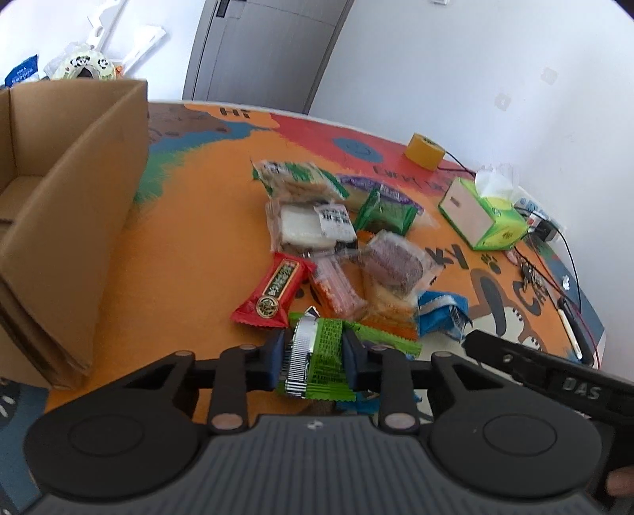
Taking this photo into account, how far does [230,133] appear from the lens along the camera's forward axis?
1.218ft

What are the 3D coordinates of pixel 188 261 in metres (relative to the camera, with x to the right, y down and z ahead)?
(-0.090, -0.003, 0.198)

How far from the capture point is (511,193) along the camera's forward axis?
37.4cm

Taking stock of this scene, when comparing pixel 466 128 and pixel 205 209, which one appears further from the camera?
pixel 466 128

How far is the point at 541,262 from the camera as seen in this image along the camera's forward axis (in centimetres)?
46.5

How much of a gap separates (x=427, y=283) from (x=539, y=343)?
0.226m

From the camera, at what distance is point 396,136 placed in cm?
116.5

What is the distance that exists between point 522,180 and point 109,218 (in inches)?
37.25

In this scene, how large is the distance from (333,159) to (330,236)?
0.755 ft

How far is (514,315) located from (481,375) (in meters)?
0.293

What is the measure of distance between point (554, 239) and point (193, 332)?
79.7cm

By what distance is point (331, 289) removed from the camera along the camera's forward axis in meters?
0.200

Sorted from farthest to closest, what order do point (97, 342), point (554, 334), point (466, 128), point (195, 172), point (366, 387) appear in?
point (466, 128)
point (554, 334)
point (195, 172)
point (97, 342)
point (366, 387)

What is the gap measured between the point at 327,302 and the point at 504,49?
3.508ft

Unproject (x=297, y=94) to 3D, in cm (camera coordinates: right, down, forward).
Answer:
(-11.0, -116.7, 177.3)

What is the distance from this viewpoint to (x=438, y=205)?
416mm

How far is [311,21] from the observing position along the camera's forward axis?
1383 mm

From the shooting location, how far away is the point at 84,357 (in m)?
0.101

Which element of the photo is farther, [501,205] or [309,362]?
[501,205]

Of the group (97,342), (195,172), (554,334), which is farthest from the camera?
(554,334)

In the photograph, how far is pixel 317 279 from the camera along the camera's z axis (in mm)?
206

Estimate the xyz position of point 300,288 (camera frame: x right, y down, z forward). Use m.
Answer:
(-0.010, 0.017, 0.215)
